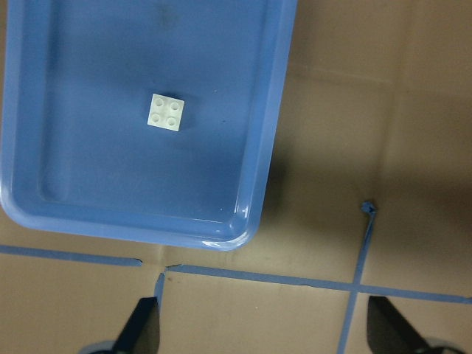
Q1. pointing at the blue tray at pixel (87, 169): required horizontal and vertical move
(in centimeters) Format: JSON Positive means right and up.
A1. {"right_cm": -18.5, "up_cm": 4.2}

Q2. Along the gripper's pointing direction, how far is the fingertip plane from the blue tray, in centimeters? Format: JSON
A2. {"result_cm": 23.7}

